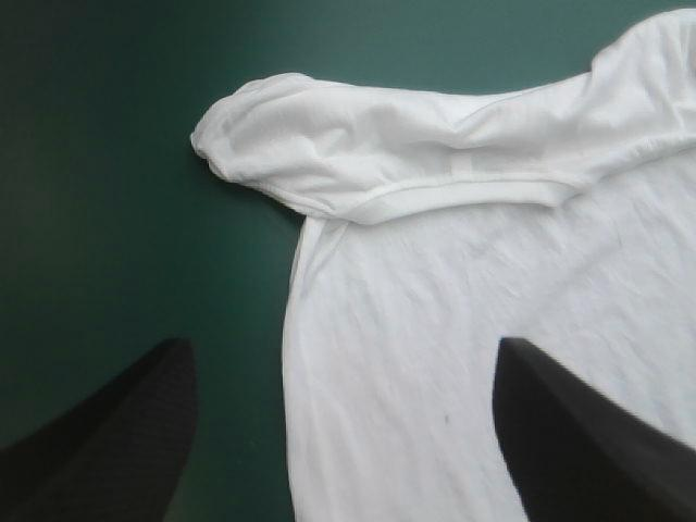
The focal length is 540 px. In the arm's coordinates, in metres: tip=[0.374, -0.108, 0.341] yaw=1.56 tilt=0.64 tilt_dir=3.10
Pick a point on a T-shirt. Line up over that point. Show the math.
T-shirt: pixel (472, 222)
Where the gripper would land: (340, 384)
Error right in the image ≈ 0.101 m
Error up in the image ≈ 0.114 m
Image right, in the arm's axes = (cos(yaw), sin(yaw)) = (cos(1.56), sin(1.56)) = (0.011, 1.000)
Image up, in the arm's axes = (-sin(yaw), cos(yaw)) = (-1.000, 0.011)
Move = error right × image right + error up × image up = 0.101 × (0.011, 1.000) + 0.114 × (-1.000, 0.011) = (-0.113, 0.102) m
New position = tip + move = (0.374, -0.108) + (-0.113, 0.102) = (0.261, -0.006) m
Length of the move = √((-0.113)² + 0.102²) = 0.152 m
Lined up before moving (within 0.02 m)? 0.152 ≥ 0.02, so no
